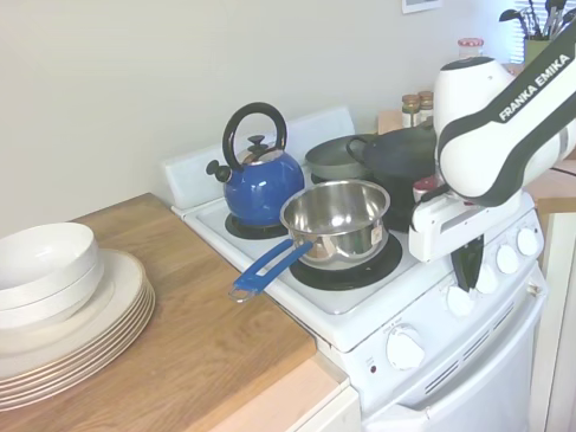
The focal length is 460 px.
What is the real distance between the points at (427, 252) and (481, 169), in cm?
18.9
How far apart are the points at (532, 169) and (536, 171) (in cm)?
1.2
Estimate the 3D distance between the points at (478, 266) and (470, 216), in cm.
10.2
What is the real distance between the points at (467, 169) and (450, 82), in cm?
14.1
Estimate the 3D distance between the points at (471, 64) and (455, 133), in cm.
12.3
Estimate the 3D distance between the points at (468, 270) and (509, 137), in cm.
31.1
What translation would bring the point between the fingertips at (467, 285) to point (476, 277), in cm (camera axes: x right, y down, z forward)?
0.9, -1.6, -1.2
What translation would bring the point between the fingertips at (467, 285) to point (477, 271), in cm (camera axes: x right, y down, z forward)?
1.1, -2.5, -1.4
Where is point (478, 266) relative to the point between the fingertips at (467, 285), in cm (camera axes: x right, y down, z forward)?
1.2, -3.3, -1.6
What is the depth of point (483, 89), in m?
0.550
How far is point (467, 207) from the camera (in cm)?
62.4
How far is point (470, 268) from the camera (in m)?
0.681
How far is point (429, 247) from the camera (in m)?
0.603
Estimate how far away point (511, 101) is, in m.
0.425
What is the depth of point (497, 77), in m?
0.543
